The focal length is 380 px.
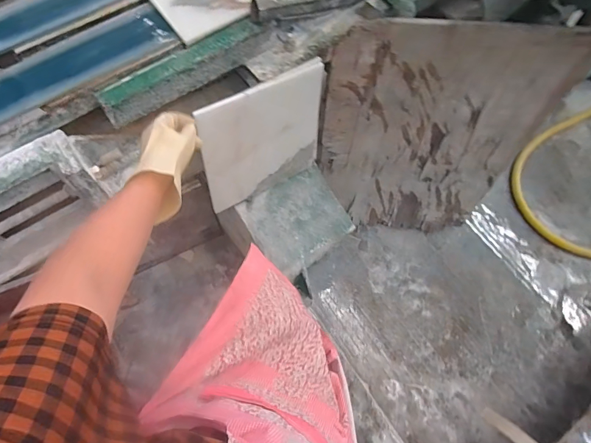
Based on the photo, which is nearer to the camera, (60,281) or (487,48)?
(60,281)

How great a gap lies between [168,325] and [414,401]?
33.04 inches

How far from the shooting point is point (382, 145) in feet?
3.51

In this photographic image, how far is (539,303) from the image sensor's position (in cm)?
129.7

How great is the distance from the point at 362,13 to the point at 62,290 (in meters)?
0.82

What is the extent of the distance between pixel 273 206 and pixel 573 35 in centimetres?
72.6

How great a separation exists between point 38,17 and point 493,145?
1.09m

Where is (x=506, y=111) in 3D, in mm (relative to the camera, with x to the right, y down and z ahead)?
(504, -261, 937)

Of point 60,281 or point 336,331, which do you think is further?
point 336,331

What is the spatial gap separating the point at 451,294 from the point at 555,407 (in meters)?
0.45

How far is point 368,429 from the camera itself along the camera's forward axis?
1.13 meters

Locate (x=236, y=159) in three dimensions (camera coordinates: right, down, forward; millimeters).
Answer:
(-137, -139, 878)

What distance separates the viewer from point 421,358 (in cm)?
123.5

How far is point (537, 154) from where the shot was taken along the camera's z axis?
1.51 m

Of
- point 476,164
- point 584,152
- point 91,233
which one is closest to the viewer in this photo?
point 91,233

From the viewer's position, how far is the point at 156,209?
44.6 centimetres

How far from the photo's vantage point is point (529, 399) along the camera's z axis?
1189mm

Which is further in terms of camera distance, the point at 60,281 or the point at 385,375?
the point at 385,375

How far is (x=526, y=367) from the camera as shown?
48.25 inches

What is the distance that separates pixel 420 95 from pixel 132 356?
116.6cm

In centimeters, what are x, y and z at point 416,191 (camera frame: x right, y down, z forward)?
(38.4, -9.3, 122.5)

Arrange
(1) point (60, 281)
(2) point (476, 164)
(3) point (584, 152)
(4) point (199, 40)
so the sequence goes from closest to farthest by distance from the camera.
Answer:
(1) point (60, 281) < (4) point (199, 40) < (2) point (476, 164) < (3) point (584, 152)

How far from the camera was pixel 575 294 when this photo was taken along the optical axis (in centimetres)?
132.4
